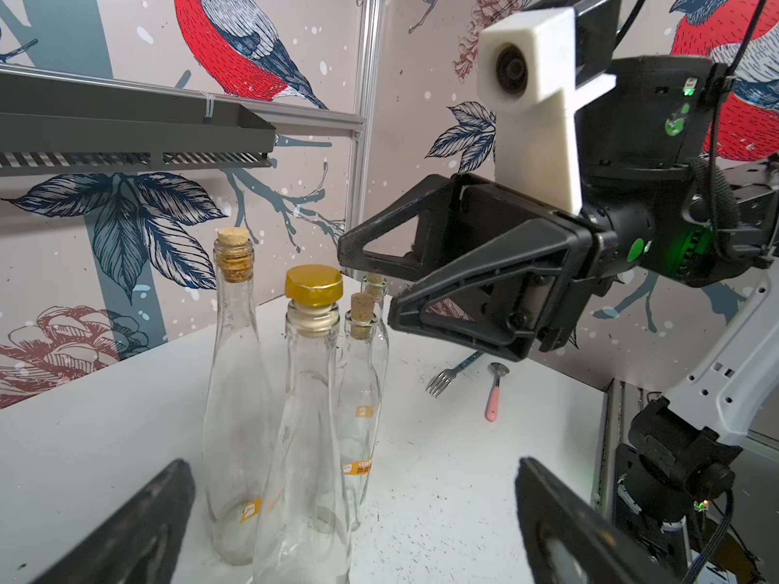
Which of the orange label near [359, 467] and the large bottle near [359, 386] has the smaller distance to the fingertips? -> Closest is the large bottle.
